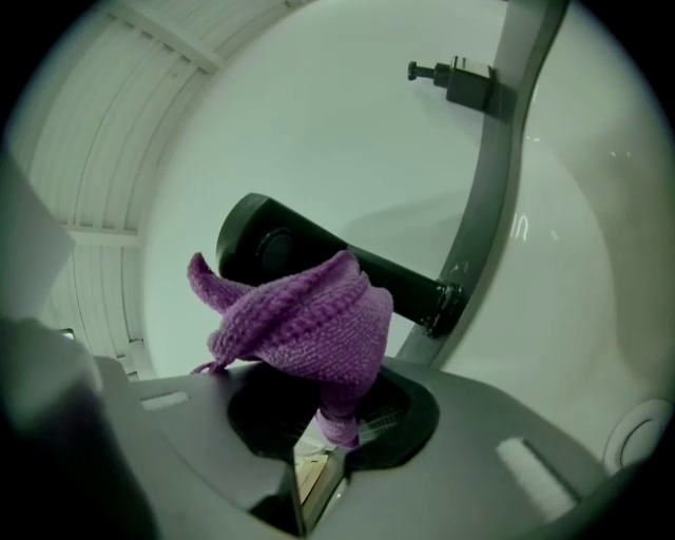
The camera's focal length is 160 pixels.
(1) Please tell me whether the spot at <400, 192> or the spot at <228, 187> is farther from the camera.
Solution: The spot at <228, 187>
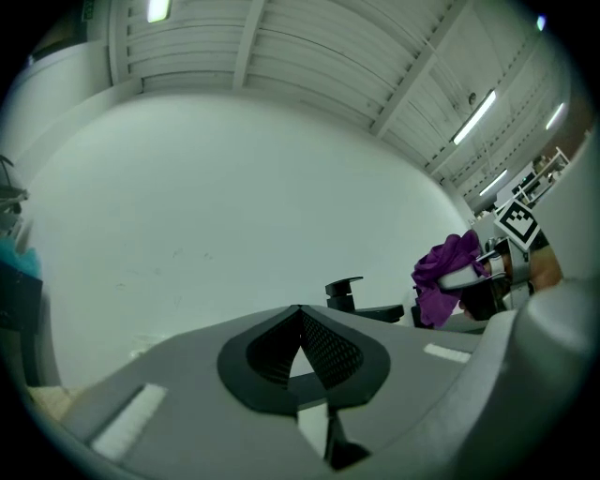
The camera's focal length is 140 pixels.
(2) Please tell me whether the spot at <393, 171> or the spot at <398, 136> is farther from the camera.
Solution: The spot at <398, 136>
